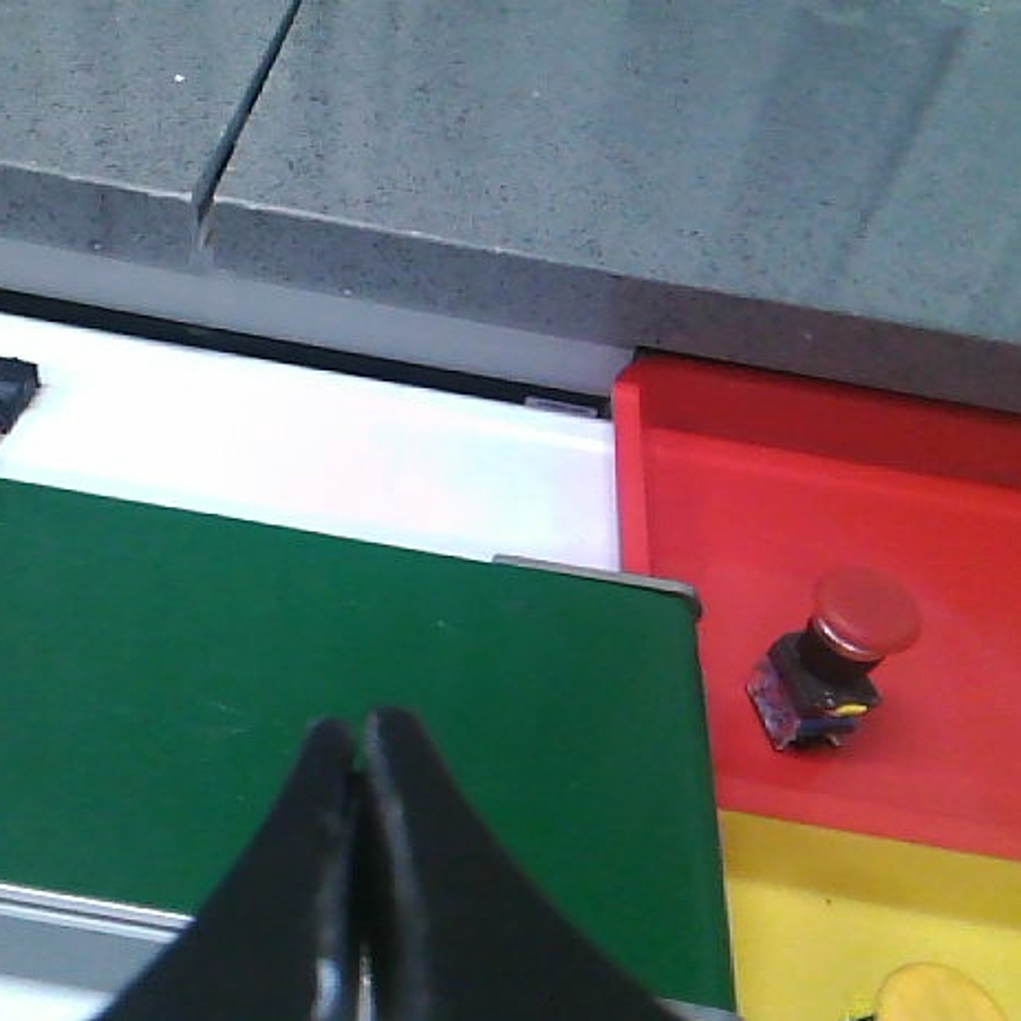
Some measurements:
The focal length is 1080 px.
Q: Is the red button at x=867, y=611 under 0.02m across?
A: no
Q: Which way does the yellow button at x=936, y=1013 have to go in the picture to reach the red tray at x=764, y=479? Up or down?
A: up
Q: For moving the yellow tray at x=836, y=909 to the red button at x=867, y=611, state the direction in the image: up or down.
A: up
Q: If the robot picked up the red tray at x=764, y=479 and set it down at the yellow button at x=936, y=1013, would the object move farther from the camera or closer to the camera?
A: closer
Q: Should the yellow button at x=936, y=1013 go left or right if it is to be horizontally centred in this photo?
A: left
